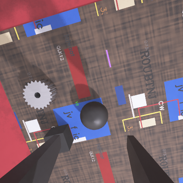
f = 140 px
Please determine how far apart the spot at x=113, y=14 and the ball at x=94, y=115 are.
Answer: 13.5 cm
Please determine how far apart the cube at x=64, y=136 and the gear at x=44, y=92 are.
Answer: 6.8 cm
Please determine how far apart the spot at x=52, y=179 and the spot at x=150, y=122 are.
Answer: 20.0 cm
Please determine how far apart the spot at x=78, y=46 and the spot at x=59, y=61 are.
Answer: 3.5 cm
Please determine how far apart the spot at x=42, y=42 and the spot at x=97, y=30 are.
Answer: 7.7 cm
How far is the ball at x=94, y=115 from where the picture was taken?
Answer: 17.2 cm
